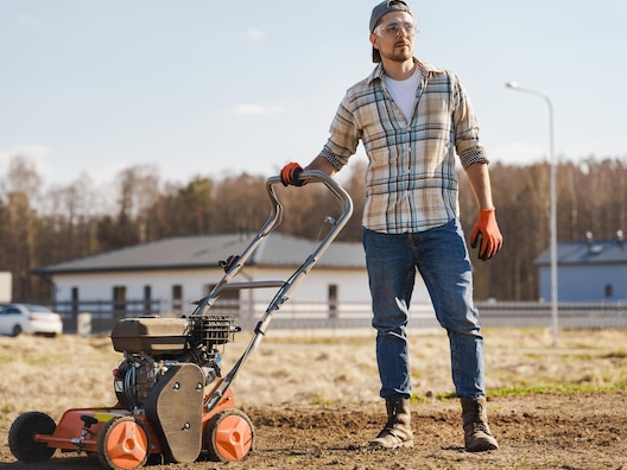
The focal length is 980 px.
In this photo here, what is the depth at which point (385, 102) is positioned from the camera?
5.37m

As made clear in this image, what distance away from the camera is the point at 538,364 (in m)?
15.5

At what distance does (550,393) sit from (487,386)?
2.50m

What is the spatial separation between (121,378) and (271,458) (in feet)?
2.86

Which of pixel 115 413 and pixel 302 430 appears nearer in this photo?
pixel 115 413

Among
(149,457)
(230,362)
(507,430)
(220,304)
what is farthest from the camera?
(220,304)

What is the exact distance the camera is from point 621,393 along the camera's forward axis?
872 centimetres

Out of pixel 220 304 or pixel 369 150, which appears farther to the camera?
pixel 220 304

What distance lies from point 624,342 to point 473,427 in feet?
75.9

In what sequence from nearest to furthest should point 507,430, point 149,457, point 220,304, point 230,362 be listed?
point 149,457
point 507,430
point 230,362
point 220,304

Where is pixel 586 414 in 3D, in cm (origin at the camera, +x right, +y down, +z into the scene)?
(193, 128, 700)

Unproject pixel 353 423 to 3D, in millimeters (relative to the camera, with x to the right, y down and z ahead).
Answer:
(272, 1286, 6731)

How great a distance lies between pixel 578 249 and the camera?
6165 cm

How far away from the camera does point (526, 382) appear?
12.1 m

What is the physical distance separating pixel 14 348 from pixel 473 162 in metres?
16.5

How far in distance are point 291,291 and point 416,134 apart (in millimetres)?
1086

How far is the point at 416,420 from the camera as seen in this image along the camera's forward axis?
6742 mm

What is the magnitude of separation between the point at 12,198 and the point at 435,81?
246ft

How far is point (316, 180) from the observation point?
547 cm

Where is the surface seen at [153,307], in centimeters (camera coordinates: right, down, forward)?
(-586, 268, 3606)

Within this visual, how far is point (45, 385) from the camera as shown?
1097 cm

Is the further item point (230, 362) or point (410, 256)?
point (230, 362)

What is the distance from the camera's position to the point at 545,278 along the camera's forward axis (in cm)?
6067
